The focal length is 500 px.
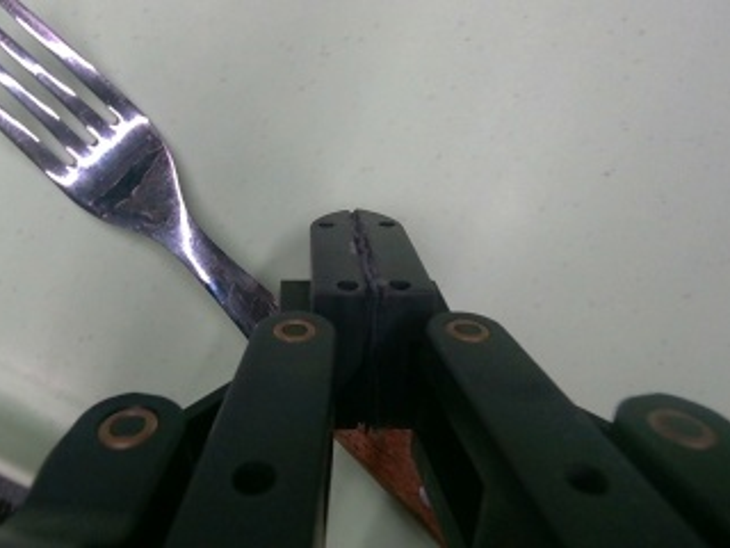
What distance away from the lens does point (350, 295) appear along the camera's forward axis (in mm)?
80

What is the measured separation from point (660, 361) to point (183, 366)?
4.30 inches

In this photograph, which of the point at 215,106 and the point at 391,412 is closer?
the point at 391,412

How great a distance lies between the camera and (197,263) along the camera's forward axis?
0.108 meters

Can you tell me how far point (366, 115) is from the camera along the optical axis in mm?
113

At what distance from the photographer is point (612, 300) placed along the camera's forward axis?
0.391ft

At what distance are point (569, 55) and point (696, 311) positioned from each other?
6.6cm

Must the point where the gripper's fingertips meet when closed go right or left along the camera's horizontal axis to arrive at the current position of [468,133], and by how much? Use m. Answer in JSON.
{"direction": "right", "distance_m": 0.024}

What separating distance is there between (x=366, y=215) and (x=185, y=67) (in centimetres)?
5.3

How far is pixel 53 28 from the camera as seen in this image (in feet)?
0.343

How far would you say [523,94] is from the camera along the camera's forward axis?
0.385 ft

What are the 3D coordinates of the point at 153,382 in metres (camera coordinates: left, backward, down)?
(0.048, -0.107, 0.024)

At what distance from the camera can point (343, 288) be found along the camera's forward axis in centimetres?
8.2

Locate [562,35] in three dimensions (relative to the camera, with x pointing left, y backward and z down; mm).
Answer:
(-45, -118, -55)

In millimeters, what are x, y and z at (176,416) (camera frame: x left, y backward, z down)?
(23, -59, 18)

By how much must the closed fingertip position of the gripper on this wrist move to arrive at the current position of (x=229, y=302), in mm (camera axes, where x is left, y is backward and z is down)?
(29, 4, 4)

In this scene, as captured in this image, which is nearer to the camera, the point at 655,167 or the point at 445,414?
the point at 445,414

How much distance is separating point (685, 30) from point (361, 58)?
0.248 feet

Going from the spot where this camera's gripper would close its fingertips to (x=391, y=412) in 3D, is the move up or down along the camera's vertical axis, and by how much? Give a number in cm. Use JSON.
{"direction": "down", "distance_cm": 2.1}

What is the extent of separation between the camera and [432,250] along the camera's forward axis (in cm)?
11.5

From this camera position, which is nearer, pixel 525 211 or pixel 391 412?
pixel 391 412

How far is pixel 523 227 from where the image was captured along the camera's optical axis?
117 millimetres

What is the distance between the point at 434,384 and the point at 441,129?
2.58 inches

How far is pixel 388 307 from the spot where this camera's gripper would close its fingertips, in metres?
0.033

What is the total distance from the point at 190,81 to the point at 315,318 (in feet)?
0.221
